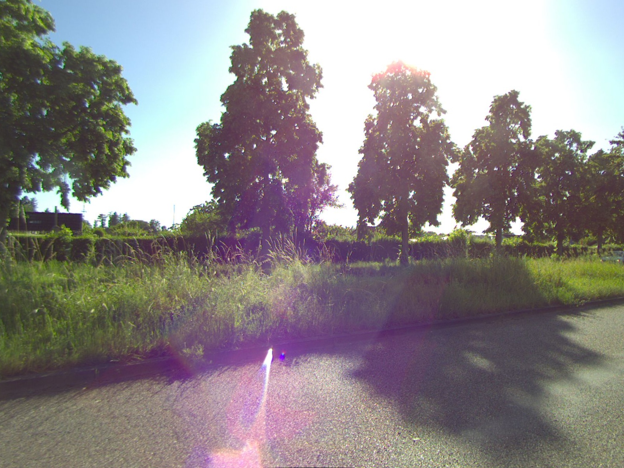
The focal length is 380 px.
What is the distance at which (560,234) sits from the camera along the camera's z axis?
42.3 m

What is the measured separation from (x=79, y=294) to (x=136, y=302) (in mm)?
750

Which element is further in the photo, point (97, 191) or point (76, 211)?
point (76, 211)

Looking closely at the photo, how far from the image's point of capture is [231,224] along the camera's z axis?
73.8ft

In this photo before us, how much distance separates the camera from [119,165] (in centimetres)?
1901

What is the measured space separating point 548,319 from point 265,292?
5570 mm

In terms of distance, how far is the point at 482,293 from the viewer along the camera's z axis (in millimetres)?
8142

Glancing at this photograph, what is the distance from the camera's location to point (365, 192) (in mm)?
25951

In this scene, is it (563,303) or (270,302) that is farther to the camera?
(563,303)

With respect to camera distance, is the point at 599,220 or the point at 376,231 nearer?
the point at 376,231

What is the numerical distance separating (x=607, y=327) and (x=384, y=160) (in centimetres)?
2553

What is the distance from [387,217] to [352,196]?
13.5 ft

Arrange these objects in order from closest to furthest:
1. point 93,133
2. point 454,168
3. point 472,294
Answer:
point 472,294 < point 93,133 < point 454,168

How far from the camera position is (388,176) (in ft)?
95.2

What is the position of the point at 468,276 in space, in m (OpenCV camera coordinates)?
(3.80, 0.98, 9.30)

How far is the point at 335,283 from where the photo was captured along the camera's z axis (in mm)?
7423

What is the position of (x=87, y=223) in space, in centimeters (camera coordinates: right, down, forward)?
(-3103, -135, 5332)

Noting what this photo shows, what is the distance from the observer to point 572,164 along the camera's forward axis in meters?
40.2

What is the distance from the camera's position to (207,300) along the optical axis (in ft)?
18.4

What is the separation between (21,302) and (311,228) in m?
25.2

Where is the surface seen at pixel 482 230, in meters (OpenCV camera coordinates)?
(16.21, -0.33, 36.38)

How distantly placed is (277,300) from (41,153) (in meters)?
17.4

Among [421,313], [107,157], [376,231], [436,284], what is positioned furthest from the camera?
[376,231]
